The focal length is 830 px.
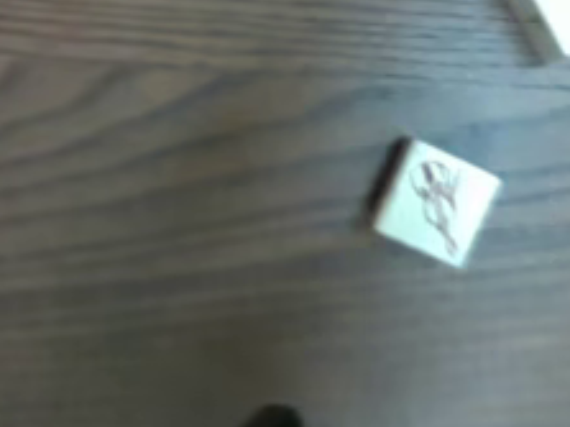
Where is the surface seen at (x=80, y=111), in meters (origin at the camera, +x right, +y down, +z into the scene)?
(-0.064, -0.034, 0.287)

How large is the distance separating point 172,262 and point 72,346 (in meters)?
0.042

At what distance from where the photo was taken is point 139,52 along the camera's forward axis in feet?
0.930

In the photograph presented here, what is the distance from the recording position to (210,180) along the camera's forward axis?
0.936 ft

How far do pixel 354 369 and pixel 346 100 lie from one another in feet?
0.298

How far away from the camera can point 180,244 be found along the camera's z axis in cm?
28.8

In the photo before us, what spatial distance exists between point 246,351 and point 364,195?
6.5 cm

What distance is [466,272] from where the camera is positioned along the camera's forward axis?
0.922 ft

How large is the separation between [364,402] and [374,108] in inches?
3.93

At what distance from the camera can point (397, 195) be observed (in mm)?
250

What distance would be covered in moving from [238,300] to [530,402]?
106 mm

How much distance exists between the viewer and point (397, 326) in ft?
0.935

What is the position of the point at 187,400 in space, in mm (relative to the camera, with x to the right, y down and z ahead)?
(-30, 61, 293)

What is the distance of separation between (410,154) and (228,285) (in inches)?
3.11

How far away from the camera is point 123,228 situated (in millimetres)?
289

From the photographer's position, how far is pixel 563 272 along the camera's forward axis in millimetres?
278

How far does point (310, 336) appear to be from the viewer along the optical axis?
28.8cm

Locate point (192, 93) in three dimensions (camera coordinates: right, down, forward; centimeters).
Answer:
(-2.9, -4.0, 28.3)
